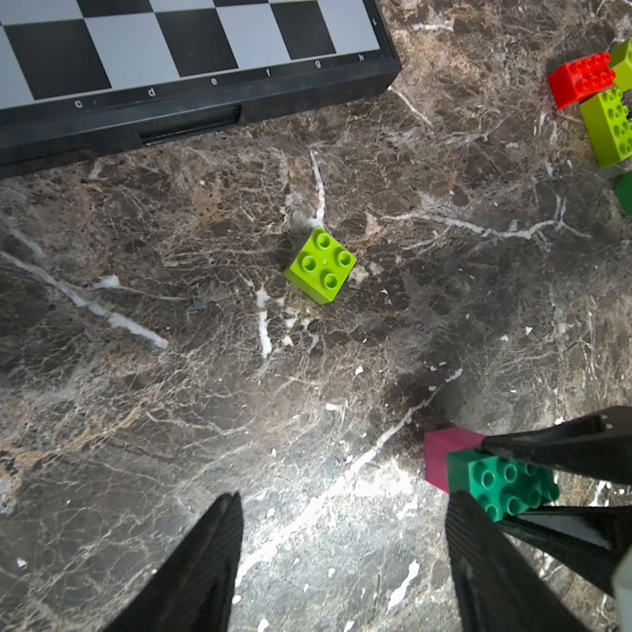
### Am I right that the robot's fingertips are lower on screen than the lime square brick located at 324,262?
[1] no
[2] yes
[2]

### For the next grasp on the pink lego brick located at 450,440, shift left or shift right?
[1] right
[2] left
[1]

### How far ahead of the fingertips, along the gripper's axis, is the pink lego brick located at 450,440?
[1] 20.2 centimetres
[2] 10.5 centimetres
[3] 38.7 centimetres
[2]

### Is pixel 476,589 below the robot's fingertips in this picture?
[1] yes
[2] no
[1]

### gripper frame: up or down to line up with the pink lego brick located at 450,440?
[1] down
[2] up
[1]

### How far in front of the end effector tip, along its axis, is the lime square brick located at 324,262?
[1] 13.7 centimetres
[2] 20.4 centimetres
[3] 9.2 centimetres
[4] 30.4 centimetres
[1]

